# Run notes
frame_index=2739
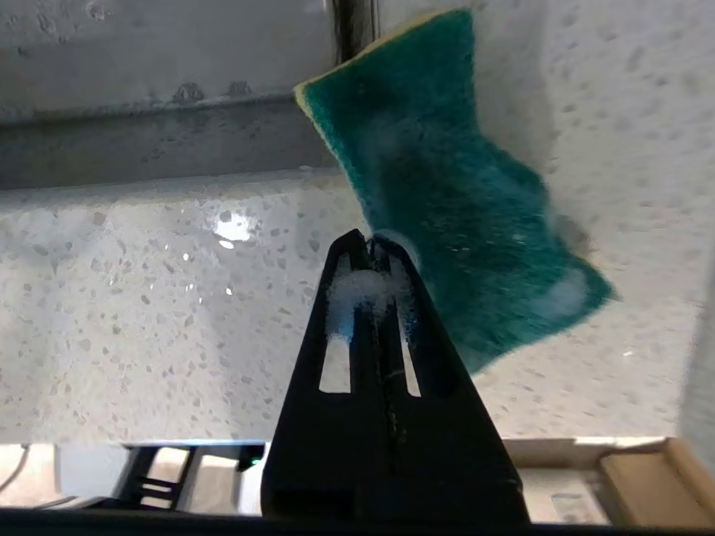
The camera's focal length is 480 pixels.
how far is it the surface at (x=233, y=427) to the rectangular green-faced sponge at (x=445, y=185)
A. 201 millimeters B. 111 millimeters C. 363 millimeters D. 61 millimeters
B
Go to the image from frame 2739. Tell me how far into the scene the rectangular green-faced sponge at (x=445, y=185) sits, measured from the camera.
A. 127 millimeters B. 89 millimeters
A
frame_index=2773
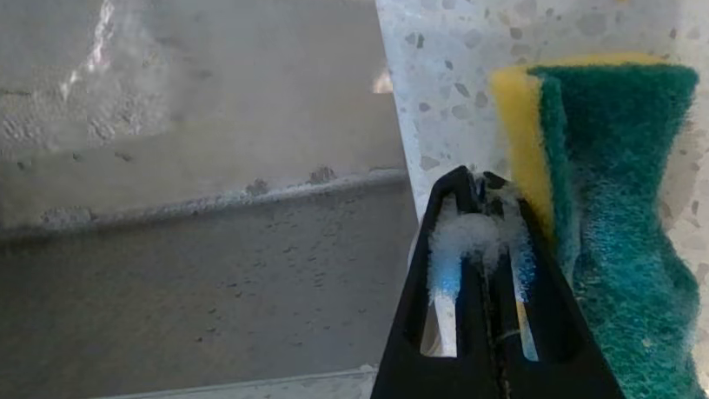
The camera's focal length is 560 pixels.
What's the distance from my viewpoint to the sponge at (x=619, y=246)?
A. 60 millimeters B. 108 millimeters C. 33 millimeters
B
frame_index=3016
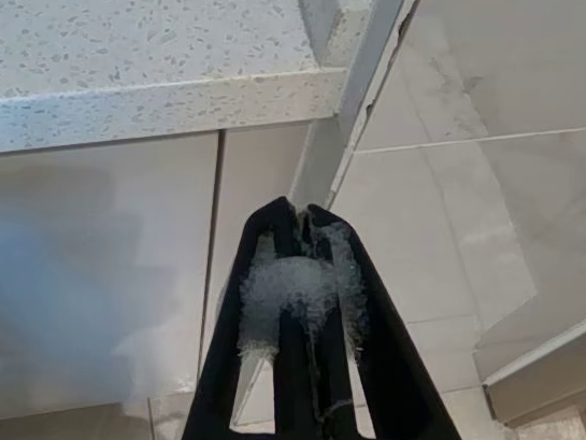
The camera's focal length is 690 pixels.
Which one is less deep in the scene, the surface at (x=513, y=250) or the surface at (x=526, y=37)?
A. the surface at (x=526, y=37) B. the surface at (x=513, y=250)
A
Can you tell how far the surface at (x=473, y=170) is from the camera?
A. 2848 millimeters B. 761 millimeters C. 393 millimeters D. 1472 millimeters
C
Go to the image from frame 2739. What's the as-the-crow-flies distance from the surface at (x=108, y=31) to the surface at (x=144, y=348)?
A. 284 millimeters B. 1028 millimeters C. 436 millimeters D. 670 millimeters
A
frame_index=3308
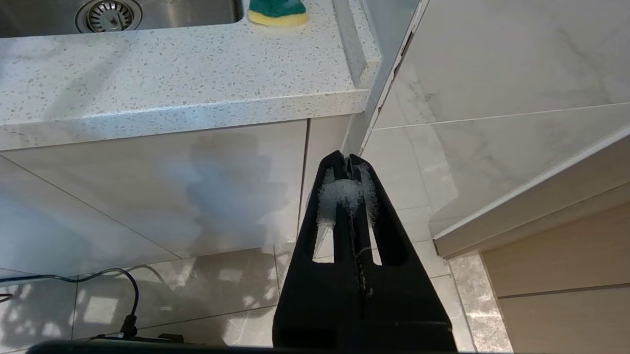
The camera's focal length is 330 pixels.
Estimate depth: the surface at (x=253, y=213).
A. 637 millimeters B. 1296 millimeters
A
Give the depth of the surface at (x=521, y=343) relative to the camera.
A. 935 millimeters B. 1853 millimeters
A
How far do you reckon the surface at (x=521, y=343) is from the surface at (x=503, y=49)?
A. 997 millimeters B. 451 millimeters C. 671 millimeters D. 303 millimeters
A
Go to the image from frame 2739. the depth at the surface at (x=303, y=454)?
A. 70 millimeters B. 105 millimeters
A
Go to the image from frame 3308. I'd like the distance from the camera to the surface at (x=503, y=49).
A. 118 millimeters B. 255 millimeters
B
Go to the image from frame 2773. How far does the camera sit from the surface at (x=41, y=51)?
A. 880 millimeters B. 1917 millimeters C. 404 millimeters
C
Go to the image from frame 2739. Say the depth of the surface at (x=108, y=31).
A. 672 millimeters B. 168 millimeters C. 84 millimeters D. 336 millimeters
D
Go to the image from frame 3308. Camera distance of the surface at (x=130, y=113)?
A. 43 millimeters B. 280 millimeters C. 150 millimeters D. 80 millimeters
B
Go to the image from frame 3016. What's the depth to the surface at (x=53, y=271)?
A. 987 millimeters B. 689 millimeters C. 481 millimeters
C
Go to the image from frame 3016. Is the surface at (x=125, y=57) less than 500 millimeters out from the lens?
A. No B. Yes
B
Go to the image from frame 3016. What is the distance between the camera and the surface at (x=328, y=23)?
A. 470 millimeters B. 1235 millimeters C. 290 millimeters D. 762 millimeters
C
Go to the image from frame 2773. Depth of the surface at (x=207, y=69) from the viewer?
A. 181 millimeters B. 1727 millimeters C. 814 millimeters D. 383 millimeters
D
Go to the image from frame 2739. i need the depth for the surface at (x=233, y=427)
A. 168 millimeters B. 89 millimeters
A
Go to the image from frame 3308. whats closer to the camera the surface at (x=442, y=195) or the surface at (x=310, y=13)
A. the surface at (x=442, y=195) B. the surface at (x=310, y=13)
B
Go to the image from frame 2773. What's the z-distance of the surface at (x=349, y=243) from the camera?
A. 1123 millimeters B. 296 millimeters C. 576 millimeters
B
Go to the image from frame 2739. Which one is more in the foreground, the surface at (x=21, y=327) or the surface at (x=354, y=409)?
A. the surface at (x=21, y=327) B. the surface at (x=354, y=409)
B
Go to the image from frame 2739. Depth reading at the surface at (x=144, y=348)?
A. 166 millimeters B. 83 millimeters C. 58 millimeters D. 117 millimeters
A
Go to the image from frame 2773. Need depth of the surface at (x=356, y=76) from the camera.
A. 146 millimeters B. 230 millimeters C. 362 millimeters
C
